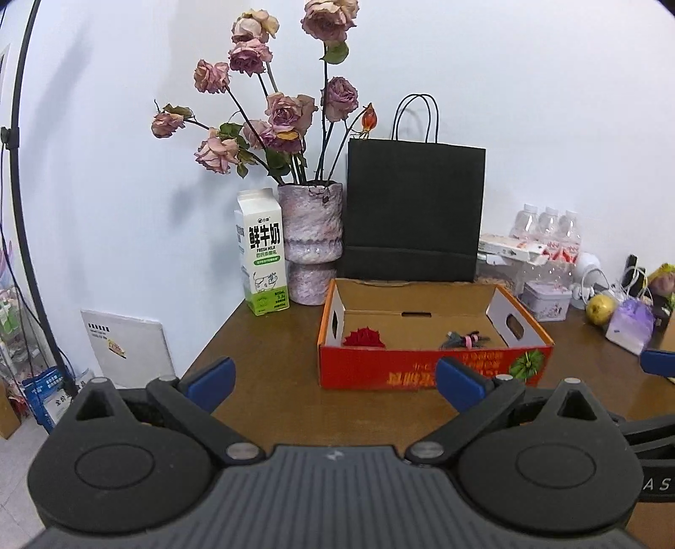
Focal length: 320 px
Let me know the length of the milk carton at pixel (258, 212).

approximately 23.5 cm

